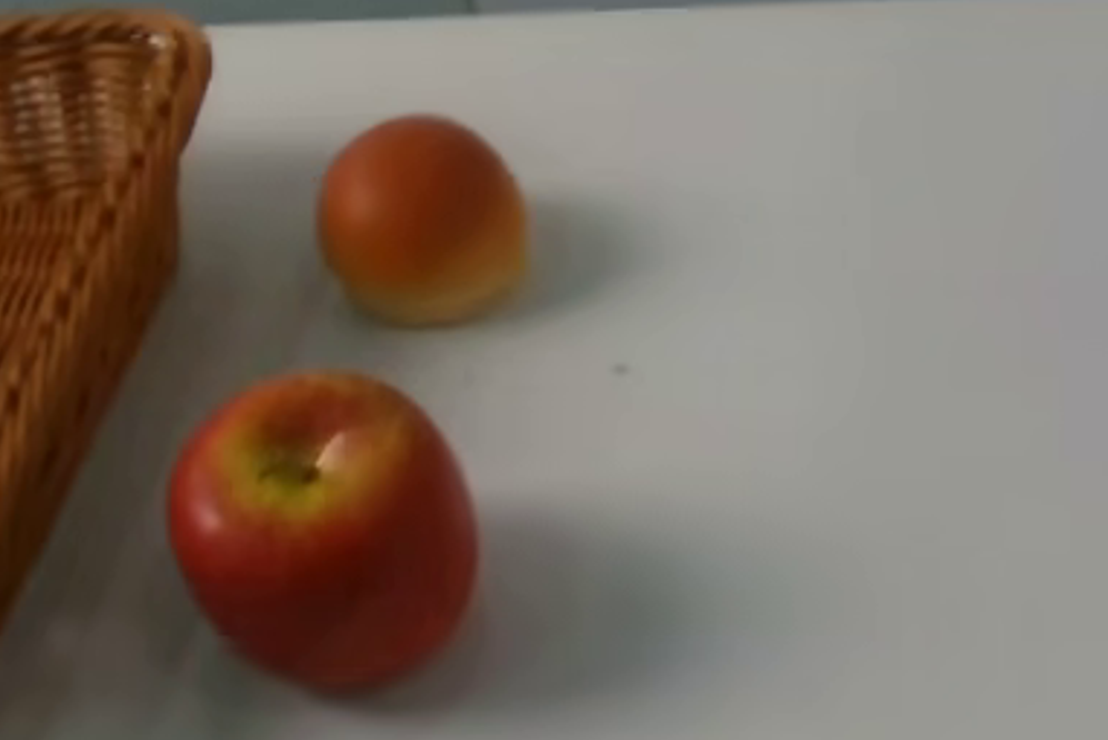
The span of the small fruit at <422, 222> from edge to edge is 7 cm.
A straight line from the small fruit at <422, 222> to the apple at <326, 526> would be 15 cm long.
From the lens, the apple at <326, 526> is about 44 cm away.
As far as I can tell, the small fruit at <422, 222> is 55 cm from the camera.
